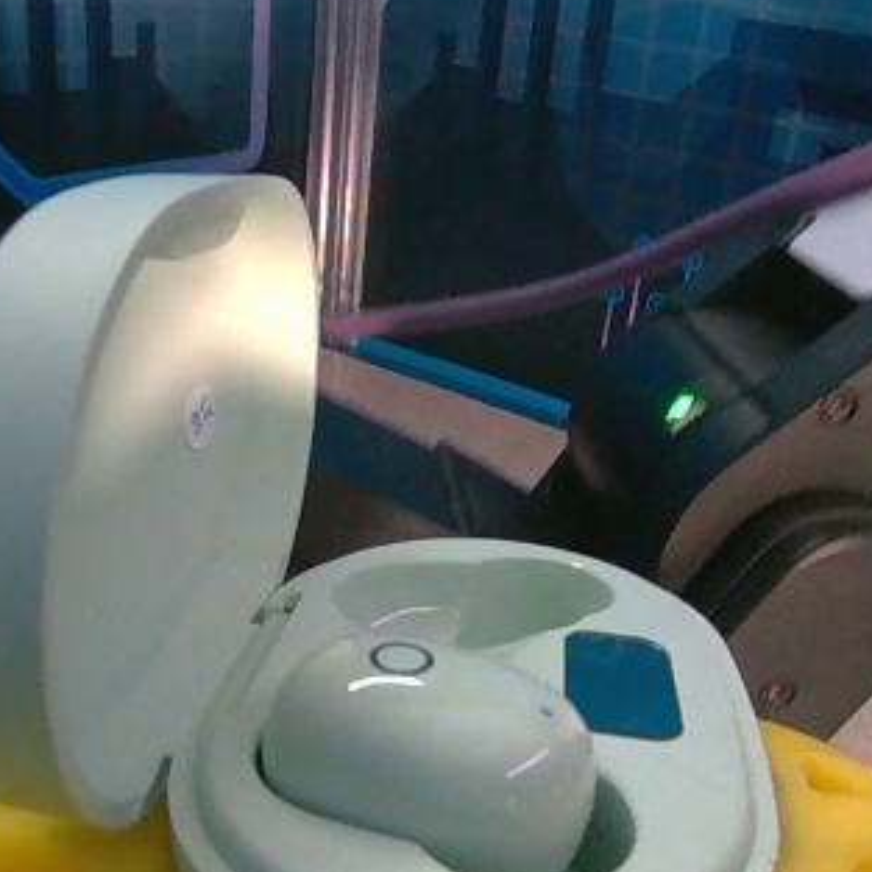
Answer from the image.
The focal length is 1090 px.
Which side of the image is free of the charging case at 110,631, right or left?
a. right b. left
Answer: a
Would choosing the lid be an error if the request was for whichever of the lid and the seated earbud at 438,748 is further right in the image?
a. no b. yes
Answer: b
If a tape measure were stretched from the lid to the seated earbud at 438,748, which way would it unroll in the image, left or right?
a. left b. right
Answer: b
